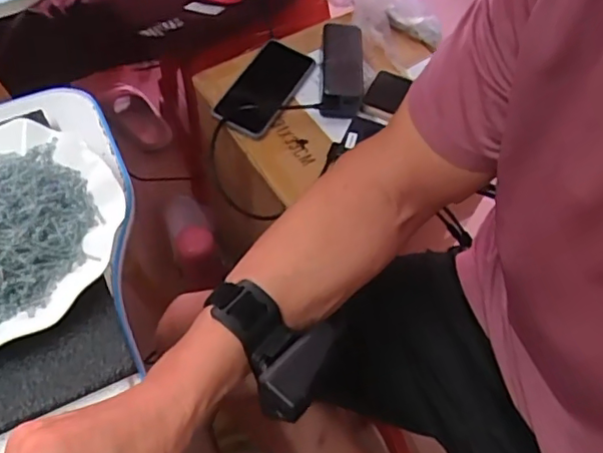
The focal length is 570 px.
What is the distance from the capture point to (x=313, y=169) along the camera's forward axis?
72.0cm

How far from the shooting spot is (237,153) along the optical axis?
0.741 meters

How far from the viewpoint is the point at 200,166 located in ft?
3.691

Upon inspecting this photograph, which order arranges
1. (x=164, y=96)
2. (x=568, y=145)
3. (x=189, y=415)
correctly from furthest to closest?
1. (x=164, y=96)
2. (x=189, y=415)
3. (x=568, y=145)

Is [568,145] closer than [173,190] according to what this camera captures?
Yes

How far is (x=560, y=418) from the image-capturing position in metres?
0.436

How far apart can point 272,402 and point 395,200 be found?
0.168 meters

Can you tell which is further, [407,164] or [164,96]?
[164,96]

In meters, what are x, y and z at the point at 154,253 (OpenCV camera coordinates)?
(-0.282, 0.051, 1.091)

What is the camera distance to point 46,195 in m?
0.407

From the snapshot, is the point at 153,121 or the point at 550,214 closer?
the point at 550,214

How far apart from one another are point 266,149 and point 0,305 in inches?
16.84

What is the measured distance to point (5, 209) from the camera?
39.5 cm

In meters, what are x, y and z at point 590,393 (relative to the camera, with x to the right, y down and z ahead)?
(0.190, 0.110, 0.373)

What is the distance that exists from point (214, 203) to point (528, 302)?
2.748ft

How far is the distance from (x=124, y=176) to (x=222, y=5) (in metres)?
0.448

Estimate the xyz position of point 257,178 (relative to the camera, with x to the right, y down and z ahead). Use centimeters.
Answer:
(-5.7, -6.2, 74.3)

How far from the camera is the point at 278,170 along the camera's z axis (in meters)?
0.721

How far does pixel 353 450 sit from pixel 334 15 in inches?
25.89

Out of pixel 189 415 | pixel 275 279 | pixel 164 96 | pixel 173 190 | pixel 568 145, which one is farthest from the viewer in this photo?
pixel 164 96

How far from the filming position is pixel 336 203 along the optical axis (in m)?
0.413

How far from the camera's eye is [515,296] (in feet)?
1.394
